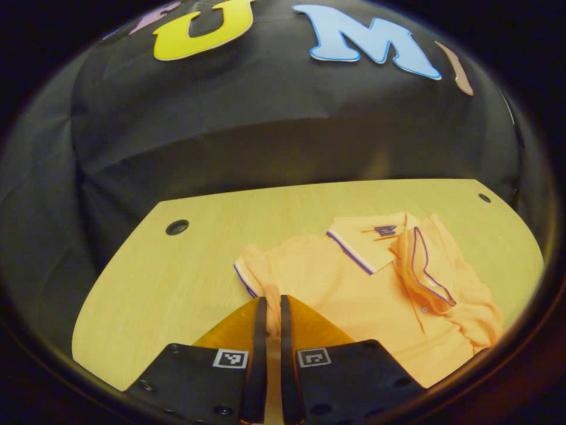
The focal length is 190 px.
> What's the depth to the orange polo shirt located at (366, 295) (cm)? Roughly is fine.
20 cm
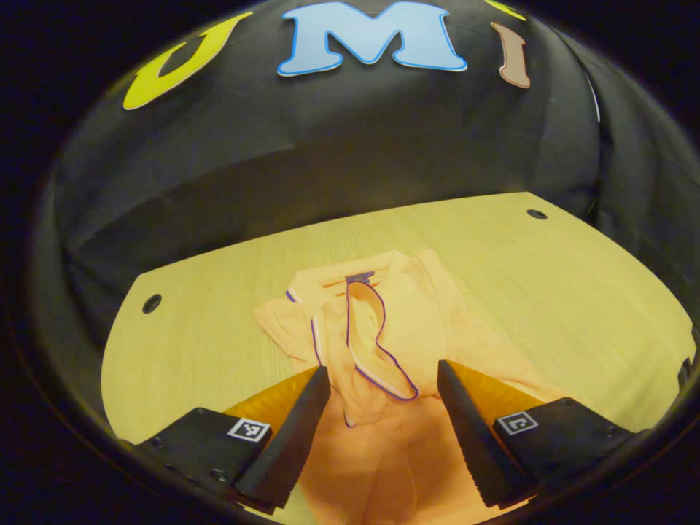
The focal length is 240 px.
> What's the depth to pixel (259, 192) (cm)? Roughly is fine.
46 cm
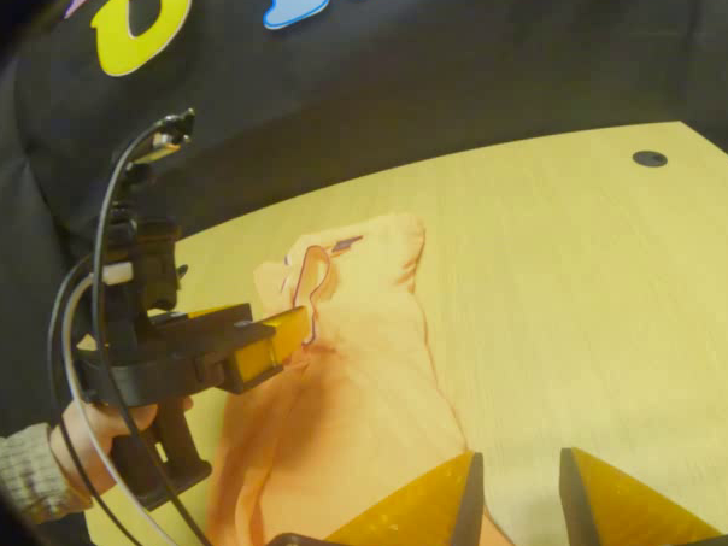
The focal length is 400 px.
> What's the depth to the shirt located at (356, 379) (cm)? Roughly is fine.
34 cm
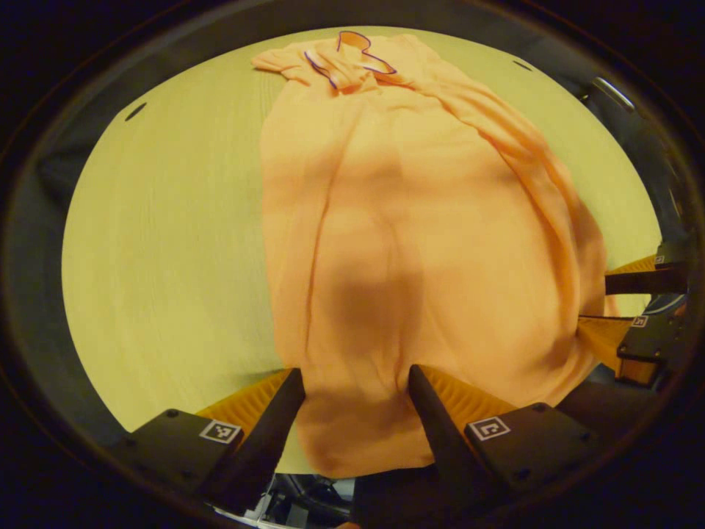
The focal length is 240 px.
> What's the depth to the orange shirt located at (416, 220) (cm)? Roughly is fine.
14 cm
